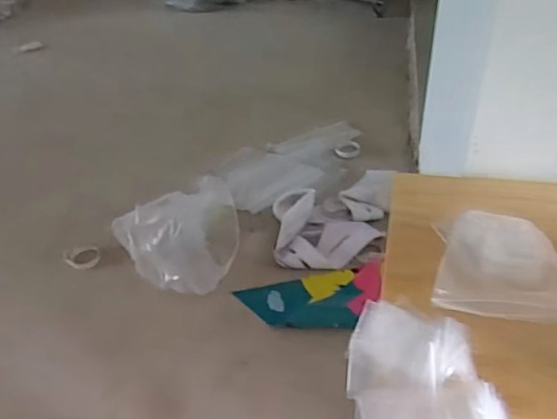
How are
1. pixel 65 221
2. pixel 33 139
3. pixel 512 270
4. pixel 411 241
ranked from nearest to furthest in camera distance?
pixel 512 270, pixel 411 241, pixel 65 221, pixel 33 139

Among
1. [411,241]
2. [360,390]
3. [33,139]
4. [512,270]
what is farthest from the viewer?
[33,139]

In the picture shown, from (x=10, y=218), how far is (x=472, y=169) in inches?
57.79

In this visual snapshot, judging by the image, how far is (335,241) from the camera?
60.02 inches

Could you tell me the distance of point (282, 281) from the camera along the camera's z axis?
4.870 ft

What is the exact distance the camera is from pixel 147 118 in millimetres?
2867

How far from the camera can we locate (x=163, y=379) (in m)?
1.271

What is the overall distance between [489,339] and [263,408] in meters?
0.718

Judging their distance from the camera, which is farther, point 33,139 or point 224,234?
point 33,139

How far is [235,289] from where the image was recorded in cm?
143.6

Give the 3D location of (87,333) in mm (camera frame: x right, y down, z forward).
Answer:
(-508, 331, 1420)

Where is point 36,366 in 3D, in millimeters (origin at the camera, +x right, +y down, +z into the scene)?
(-616, 400, 1358)

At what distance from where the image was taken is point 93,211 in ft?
5.687

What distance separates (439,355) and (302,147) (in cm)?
136.4

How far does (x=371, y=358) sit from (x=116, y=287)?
104.8cm

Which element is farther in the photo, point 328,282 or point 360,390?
point 328,282

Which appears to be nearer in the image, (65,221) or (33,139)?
(65,221)

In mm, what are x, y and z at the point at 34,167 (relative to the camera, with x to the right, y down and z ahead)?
(-1166, -200, 2537)

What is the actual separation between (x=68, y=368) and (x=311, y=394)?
613 mm

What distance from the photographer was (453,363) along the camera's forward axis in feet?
2.049

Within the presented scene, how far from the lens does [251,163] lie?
185.1cm

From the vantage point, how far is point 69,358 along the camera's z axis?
136.5cm

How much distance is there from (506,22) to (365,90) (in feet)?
5.920
